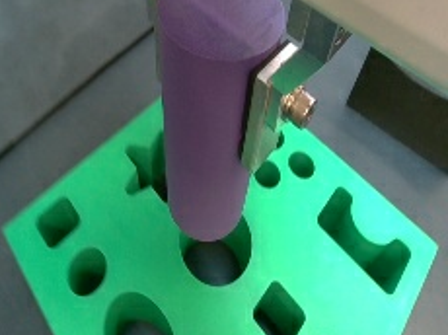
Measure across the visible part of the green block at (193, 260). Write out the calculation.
Actual span ≈ 29.1 cm
Edge pixels: (18, 260), (431, 260)
Apparent span = 431 - 18 = 413 px
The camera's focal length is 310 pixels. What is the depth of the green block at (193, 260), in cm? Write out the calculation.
Distance = focal length × actual span / apparent span = 310 × 29.1 / 413 = 21.8 cm
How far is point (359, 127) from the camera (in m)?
0.341
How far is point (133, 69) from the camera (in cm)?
37.5
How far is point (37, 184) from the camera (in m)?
0.295
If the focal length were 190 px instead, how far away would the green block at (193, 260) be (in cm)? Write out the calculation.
Distance = focal length × actual span / apparent span = 190 × 29.1 / 413 = 13.4 cm
